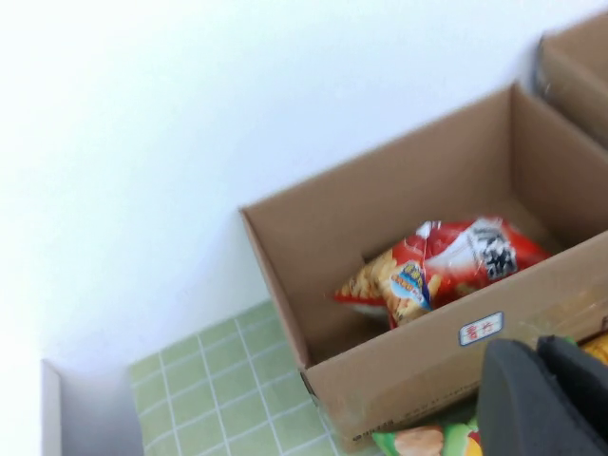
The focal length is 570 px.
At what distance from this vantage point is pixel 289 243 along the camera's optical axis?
0.630 m

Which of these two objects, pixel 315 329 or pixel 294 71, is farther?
pixel 315 329

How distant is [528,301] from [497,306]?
2.9cm

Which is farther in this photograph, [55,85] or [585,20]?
[585,20]

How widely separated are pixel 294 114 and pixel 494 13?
20.8 centimetres

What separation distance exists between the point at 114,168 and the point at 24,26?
137 mm

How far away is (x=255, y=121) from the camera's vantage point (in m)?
0.531

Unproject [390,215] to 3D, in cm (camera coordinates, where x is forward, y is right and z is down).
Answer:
(64.9, 10.3, -2.3)

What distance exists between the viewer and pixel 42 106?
1.516ft

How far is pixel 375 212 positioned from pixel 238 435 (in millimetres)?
278

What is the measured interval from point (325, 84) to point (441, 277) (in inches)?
8.48

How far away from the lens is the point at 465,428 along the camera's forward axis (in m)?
0.453

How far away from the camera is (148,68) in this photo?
469 millimetres

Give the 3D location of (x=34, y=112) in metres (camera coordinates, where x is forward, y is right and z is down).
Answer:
(0.463, -0.213, -0.099)

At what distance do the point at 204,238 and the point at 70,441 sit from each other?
0.341m

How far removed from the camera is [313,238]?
637mm

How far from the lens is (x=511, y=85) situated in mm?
591

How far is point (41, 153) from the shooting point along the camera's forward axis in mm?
486

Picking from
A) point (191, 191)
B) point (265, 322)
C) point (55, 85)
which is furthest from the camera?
point (265, 322)

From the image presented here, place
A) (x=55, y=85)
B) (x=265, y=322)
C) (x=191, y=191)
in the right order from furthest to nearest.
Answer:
1. (x=265, y=322)
2. (x=191, y=191)
3. (x=55, y=85)

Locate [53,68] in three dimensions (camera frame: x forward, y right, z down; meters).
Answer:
(0.446, -0.190, -0.129)

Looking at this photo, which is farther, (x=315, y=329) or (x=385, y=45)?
(x=315, y=329)

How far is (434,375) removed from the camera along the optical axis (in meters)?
0.479
